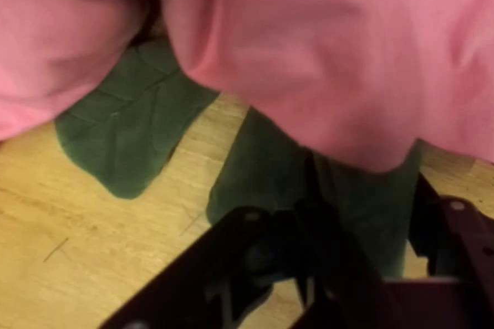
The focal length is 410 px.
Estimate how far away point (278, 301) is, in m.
0.190
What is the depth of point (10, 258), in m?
0.192
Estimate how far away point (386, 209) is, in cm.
12.6
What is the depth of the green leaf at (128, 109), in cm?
15.3
